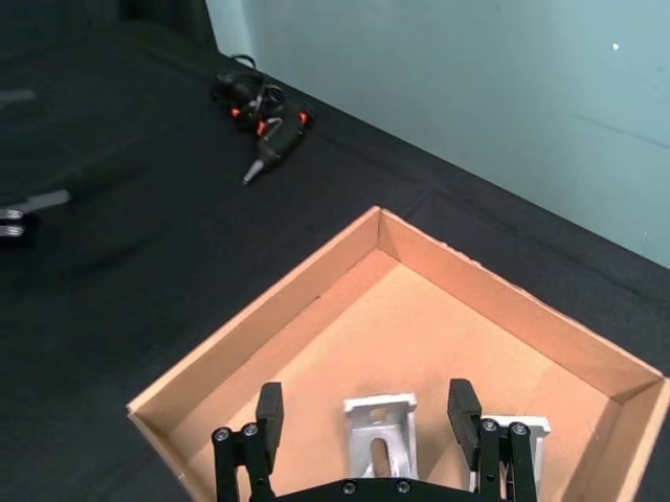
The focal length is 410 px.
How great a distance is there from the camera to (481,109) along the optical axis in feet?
2.11

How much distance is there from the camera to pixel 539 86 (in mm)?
563

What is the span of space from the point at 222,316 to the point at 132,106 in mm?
318

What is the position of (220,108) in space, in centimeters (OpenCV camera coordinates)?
(-12.8, -16.2, 46.3)

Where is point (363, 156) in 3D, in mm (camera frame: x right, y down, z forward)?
(29, -94, 406)

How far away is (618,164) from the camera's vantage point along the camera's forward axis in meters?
0.55

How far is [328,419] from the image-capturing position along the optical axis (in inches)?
9.39

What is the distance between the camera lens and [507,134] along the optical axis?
63.7 centimetres

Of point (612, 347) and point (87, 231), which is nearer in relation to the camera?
point (612, 347)

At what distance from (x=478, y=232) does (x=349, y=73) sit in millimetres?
573

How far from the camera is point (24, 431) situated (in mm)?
235

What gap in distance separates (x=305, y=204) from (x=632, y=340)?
263 mm

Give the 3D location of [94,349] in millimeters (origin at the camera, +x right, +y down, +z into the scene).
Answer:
(-157, 65, 269)

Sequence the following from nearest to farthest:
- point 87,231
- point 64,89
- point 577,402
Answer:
1. point 577,402
2. point 87,231
3. point 64,89

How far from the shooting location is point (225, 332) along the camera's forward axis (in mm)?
233

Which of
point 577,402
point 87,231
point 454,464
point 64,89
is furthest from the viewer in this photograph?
point 64,89

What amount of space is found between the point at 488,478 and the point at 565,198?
615mm

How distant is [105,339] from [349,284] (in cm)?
17.0

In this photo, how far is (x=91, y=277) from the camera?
0.31 metres

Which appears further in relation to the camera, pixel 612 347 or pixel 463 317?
pixel 463 317

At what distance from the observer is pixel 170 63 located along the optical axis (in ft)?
1.76

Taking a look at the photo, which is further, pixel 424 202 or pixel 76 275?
pixel 424 202

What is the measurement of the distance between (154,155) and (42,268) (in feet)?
0.49
